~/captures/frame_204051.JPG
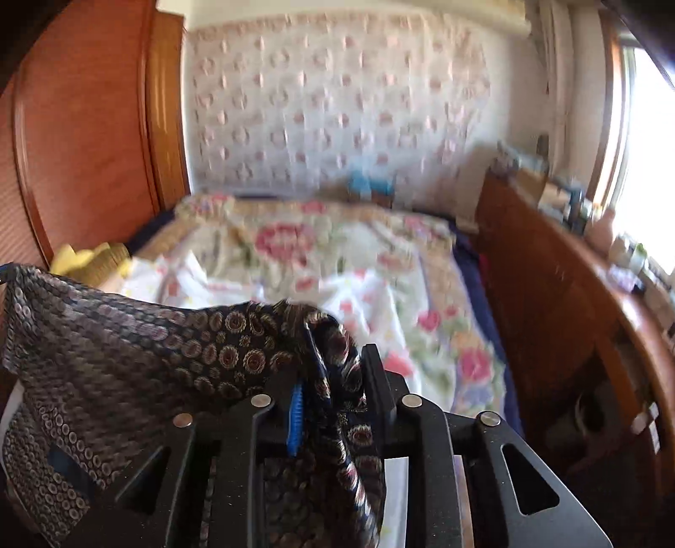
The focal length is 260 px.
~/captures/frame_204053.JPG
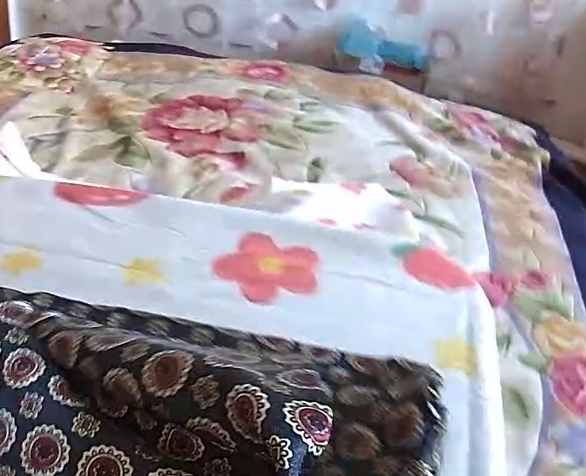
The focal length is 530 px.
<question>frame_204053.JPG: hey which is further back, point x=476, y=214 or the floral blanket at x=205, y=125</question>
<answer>The floral blanket at x=205, y=125</answer>
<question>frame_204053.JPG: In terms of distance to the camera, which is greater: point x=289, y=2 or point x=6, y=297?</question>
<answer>Point x=289, y=2</answer>
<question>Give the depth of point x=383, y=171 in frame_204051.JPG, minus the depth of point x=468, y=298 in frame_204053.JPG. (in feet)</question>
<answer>5 ft</answer>
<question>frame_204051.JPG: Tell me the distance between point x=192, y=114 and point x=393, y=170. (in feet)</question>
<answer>6 ft</answer>
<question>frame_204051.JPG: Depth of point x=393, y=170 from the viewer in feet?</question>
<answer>6 ft</answer>
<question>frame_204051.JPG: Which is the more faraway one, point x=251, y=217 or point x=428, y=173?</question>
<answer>Point x=428, y=173</answer>
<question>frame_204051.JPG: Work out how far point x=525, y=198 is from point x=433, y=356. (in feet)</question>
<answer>4 ft</answer>
